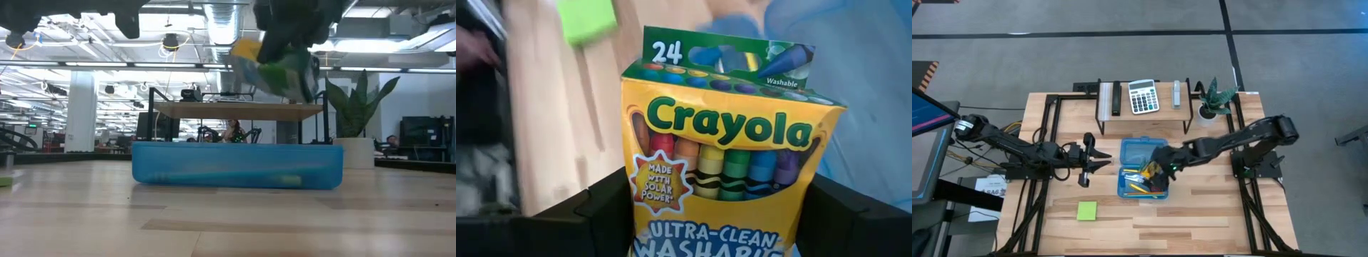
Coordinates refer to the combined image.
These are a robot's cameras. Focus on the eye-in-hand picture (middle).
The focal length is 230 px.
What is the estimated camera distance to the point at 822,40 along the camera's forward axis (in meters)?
0.228

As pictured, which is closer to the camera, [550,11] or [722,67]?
[722,67]

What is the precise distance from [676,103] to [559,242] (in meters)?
0.044

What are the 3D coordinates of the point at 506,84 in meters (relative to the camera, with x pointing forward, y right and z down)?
(0.374, -0.294, -0.073)

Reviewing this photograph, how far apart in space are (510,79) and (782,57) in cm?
44.1

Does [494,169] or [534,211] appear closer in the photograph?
[534,211]

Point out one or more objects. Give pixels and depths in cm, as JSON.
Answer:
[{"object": "yellow-green cardboard crayon box", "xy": [723, 164], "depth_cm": 7.2}]

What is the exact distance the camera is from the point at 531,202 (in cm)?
31.2

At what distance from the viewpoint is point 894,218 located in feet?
0.184

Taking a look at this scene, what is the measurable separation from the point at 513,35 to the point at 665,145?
1.539ft

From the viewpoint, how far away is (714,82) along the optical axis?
2.93 inches

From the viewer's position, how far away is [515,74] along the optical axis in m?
0.375

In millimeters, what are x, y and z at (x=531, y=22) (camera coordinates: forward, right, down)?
(389, -265, -183)

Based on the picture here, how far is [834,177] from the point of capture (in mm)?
201

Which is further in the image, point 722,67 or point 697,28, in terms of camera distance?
point 697,28

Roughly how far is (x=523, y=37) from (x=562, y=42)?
9.3 centimetres

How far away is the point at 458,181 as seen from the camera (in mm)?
326

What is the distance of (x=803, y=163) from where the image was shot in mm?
73
